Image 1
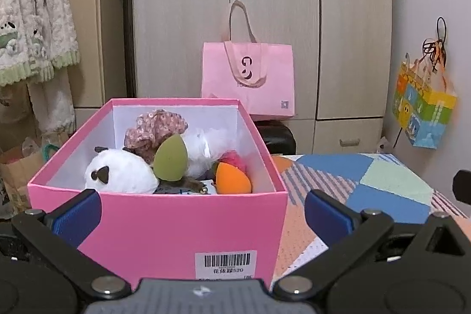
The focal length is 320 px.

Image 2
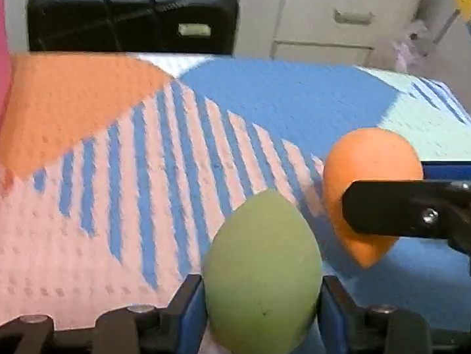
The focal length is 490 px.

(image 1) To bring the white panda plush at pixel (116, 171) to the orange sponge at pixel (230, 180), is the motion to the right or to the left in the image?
Right.
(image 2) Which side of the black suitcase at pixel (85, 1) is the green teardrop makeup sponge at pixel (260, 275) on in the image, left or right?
Right.
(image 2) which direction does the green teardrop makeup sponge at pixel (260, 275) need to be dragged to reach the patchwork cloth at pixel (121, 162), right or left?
Left.
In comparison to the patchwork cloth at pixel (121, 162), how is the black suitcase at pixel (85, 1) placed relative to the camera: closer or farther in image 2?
Farther.
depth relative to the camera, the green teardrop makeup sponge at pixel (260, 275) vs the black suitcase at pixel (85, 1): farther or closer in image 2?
Closer.
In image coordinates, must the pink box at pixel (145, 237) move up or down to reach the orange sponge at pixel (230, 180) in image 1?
Up.
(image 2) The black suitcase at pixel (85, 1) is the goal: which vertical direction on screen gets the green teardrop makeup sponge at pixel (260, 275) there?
Up.
